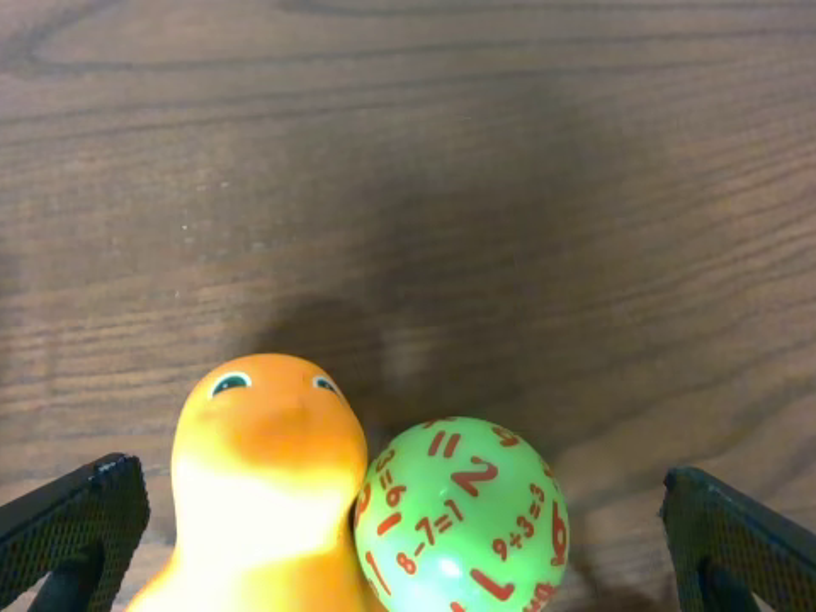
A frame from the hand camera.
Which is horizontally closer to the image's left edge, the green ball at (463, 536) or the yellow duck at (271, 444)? the yellow duck
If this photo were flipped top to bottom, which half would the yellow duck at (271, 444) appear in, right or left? left
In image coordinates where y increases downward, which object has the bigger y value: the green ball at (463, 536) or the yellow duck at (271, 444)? the green ball
